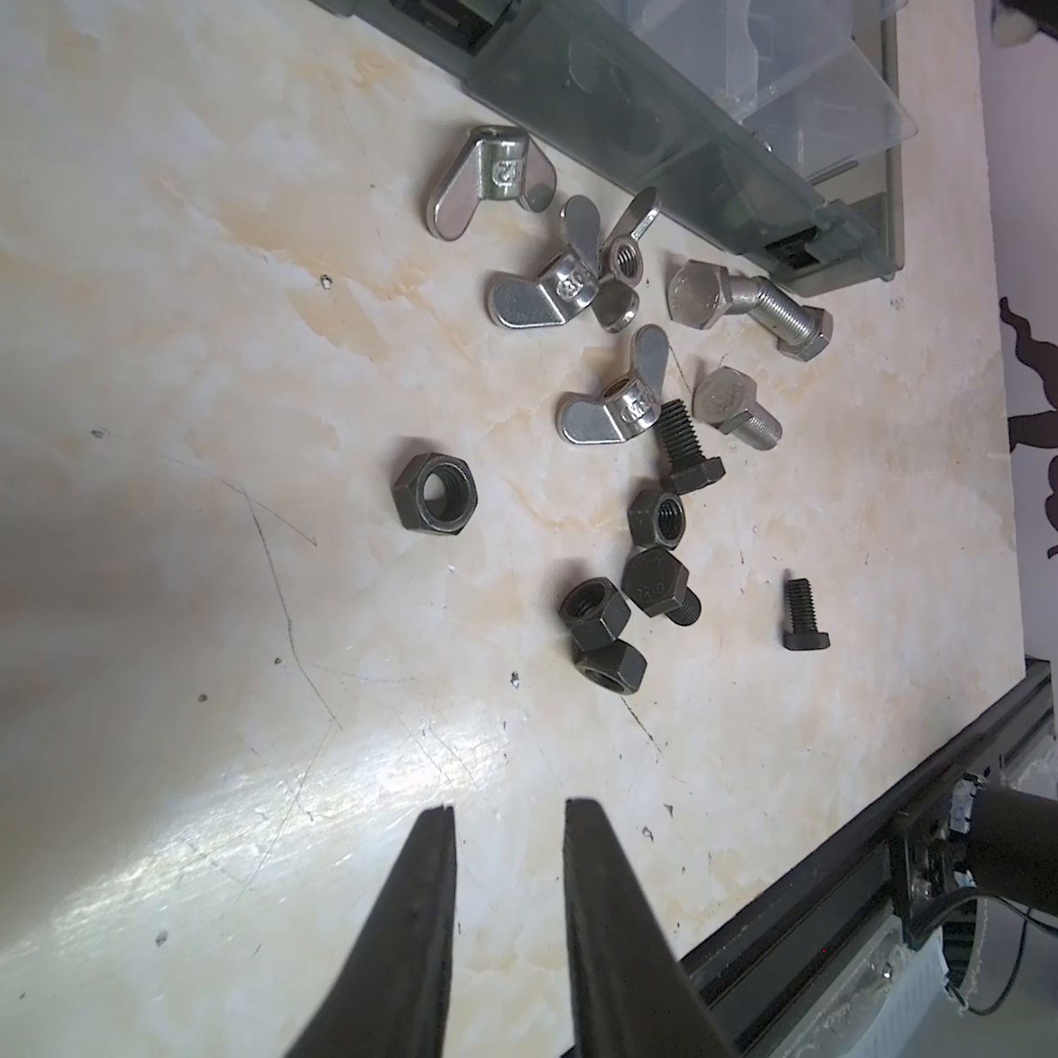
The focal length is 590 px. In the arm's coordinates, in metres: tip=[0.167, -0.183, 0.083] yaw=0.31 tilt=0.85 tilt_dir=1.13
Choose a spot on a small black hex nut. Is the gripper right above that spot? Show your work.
Small black hex nut: pixel (440, 516)
Going straight down, the gripper lands at: (332, 749)
Gap right in the image ≈ 0.027 m
Gap up in the image ≈ 0.057 m
Image right, in the arm's axes = (cos(yaw), sin(yaw)) = (cos(0.31), sin(0.31)) = (0.952, 0.305)
Image up, in the arm's axes = (-sin(yaw), cos(yaw)) = (-0.305, 0.952)
Move = gap right × image right + gap up × image up = 0.027 × (0.952, 0.305) + 0.057 × (-0.305, 0.952) = (0.008, 0.062) m
Goal = tip + move = (0.167, -0.183) + (0.008, 0.062) = (0.175, -0.121) m
Length of the move = √(0.008² + 0.062²) = 0.063 m
Lined up (within 0.02 m)? 0.063 ≥ 0.02, so no
